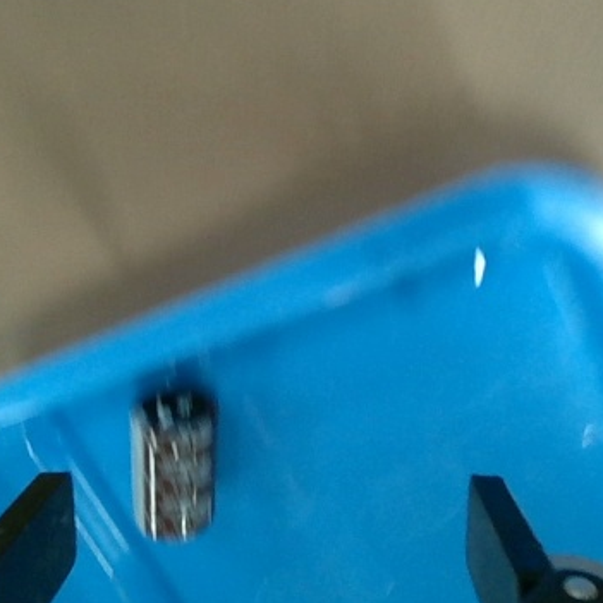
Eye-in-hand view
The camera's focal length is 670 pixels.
**Question:** Tell me how much farther the gripper must advance to line up with the tray located at (445, 392). Use cm.
**Answer:** It's 6.2 cm.

**Question:** How much does the wrist need to advance for the fingertips to be even with the dark electrolytic capacitor located at (176, 462)? Use cm.
**Answer:** About 6.9 cm along the axis.

**Question:** Up or down, in the image from the gripper's camera, to point the fingers at the tray located at (445, 392)?
**Answer:** Go up to aim at the tray located at (445, 392).

